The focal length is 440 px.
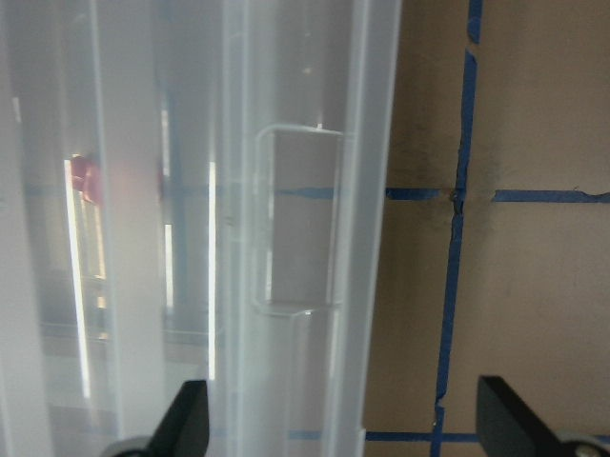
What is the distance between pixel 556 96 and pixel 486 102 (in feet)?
0.178

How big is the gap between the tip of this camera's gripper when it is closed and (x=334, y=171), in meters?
0.229

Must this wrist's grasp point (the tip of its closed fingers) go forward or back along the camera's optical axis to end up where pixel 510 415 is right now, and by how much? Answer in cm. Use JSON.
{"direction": "back", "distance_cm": 4.0}

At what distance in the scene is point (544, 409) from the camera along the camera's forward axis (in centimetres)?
41.3

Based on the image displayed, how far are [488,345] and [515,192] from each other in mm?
140

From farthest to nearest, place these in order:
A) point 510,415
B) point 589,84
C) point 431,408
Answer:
point 431,408 → point 589,84 → point 510,415

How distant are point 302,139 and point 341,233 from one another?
8.6 cm

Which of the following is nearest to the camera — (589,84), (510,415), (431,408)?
(510,415)

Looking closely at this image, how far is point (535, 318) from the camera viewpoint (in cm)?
39.1

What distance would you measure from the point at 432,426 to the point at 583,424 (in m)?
0.144

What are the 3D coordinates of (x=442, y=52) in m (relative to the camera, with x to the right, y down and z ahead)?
(0.102, -0.134, 0.341)

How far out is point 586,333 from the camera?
0.394 meters

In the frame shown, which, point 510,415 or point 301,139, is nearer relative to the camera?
point 510,415

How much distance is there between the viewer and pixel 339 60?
0.343 metres

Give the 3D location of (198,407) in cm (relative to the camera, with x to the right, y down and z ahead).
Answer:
(-3.4, 5.5, 13.3)

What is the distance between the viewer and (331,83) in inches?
13.65

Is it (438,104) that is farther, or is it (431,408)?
(431,408)

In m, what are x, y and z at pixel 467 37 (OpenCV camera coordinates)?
(0.120, -0.145, 0.338)

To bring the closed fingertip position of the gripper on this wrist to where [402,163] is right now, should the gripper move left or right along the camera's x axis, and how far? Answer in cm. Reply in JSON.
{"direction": "right", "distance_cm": 6.5}

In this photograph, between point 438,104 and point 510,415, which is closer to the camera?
point 510,415

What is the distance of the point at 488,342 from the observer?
39.8 cm

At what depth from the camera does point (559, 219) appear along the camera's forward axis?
1.212 ft

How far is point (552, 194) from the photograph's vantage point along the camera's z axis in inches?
14.36

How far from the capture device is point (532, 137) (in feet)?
1.162

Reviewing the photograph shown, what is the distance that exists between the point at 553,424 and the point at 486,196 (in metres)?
0.235

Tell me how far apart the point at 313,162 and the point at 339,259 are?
87mm

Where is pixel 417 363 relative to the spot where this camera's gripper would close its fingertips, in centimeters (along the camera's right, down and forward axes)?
(8.8, 6.7, 24.5)
